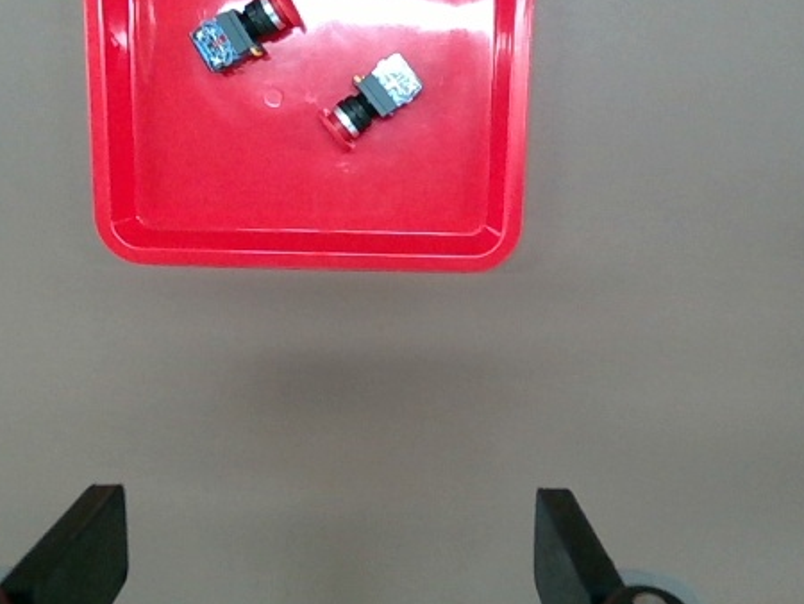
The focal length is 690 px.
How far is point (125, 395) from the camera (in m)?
0.59
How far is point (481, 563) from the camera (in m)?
0.62
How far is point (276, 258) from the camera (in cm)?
54.1
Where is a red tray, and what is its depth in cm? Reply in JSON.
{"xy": [308, 197], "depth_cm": 55.9}
